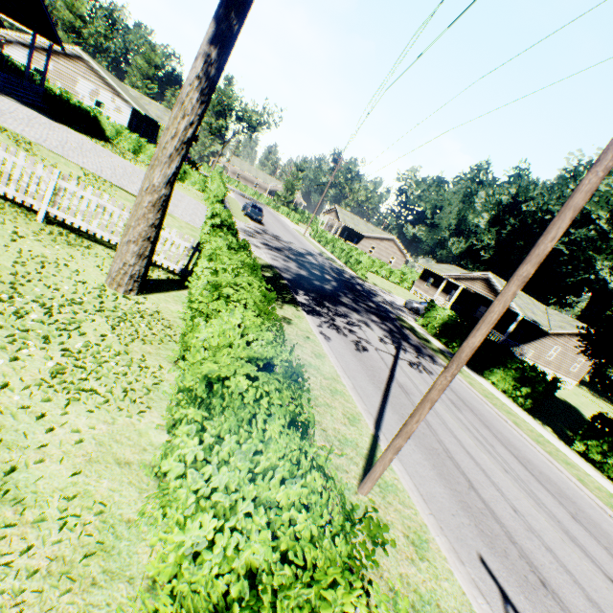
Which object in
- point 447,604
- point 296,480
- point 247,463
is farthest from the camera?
point 447,604

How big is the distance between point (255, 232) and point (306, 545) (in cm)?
2607

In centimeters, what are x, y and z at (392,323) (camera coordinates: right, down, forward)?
(559, 109, 2000)

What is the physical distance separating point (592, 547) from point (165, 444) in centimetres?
1032

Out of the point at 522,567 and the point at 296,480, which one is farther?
the point at 522,567

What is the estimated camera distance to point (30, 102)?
828 inches

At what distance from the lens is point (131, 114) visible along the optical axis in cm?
3167

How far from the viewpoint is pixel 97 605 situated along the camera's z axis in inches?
106

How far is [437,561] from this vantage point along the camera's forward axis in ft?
15.5

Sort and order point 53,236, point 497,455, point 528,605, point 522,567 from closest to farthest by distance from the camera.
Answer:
point 528,605, point 522,567, point 53,236, point 497,455

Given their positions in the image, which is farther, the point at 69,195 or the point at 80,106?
the point at 80,106

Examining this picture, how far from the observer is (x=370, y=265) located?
33.9 m

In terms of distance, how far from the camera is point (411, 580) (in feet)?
13.9

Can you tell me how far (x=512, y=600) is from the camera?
16.2 feet

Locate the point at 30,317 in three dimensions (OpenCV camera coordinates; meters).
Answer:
(-4.77, 0.19, 5.29)

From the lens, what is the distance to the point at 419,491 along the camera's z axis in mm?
6203

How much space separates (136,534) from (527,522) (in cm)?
824

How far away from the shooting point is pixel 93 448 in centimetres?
388

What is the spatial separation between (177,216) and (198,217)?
316cm

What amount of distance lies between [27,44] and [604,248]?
4466cm

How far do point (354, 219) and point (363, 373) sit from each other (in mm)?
49999

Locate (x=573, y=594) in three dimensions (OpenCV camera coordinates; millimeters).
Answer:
(4943, 5334, 5680)
